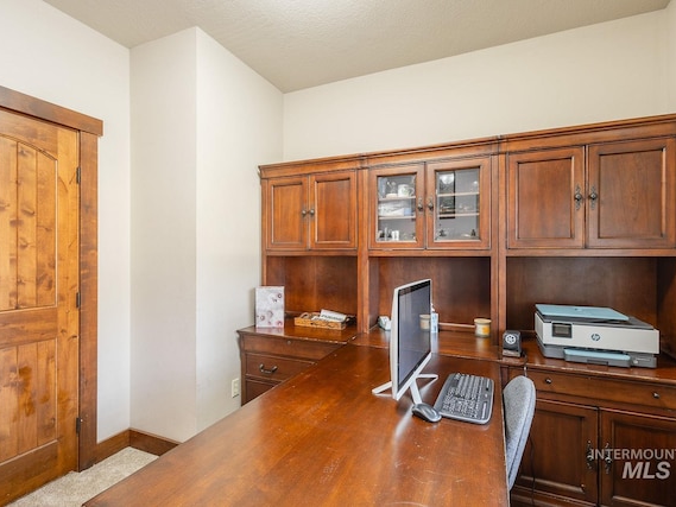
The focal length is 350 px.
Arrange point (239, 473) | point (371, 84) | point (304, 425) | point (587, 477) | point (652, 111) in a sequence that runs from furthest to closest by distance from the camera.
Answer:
point (371, 84) → point (652, 111) → point (587, 477) → point (304, 425) → point (239, 473)

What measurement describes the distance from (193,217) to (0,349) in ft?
4.08

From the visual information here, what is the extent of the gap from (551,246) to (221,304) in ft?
7.19

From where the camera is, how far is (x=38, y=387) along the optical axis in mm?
2024

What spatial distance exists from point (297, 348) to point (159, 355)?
97 cm

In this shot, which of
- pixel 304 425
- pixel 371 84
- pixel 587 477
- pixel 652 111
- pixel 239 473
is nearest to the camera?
pixel 239 473

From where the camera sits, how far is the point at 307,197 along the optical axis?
2757 mm

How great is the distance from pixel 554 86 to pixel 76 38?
10.5 feet

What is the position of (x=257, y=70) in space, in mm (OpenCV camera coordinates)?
(-663, -1494, 2856)

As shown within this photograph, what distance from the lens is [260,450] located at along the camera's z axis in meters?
1.08

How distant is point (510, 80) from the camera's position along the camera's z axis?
2.57 metres

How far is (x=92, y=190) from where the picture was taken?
2.29 metres

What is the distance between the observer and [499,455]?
1.08 m

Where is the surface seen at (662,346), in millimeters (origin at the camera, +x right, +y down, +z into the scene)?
(1896, 542, 2121)

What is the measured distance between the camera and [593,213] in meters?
2.04

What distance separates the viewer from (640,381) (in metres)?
1.75

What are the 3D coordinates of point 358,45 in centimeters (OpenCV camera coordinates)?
(14, -150, 255)

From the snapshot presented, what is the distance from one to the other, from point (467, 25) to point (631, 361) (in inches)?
87.2

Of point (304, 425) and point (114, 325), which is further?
point (114, 325)

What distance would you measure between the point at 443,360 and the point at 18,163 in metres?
2.64

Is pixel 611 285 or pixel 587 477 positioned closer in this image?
pixel 587 477

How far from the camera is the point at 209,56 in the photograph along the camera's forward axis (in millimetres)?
2404

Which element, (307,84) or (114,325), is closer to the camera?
(114,325)
